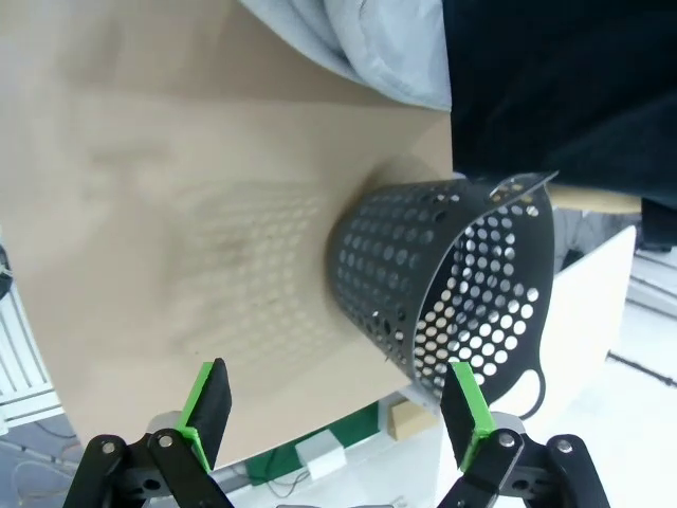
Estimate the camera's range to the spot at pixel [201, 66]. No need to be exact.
34 centimeters
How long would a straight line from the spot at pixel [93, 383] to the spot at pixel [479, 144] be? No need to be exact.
62 centimeters
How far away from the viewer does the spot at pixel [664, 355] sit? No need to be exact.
176 centimeters
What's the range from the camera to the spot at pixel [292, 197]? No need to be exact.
43 centimeters
